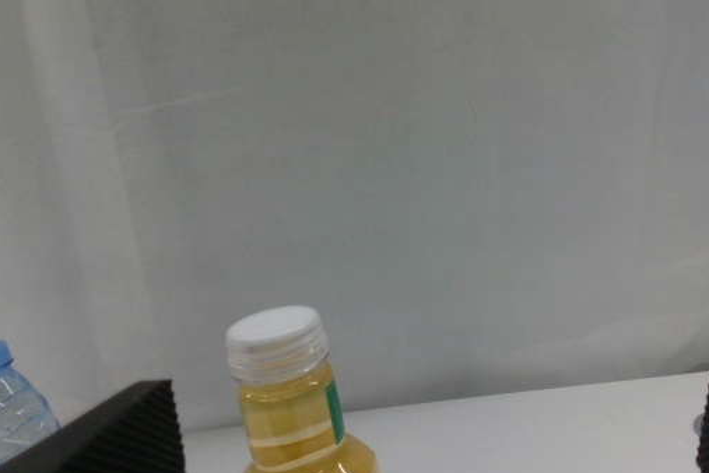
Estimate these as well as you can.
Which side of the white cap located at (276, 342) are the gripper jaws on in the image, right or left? Right
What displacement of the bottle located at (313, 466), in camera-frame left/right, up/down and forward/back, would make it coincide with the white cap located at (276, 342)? Left by 1.3 centimeters, up by 5.0 centimeters, back by 1.0 centimeters
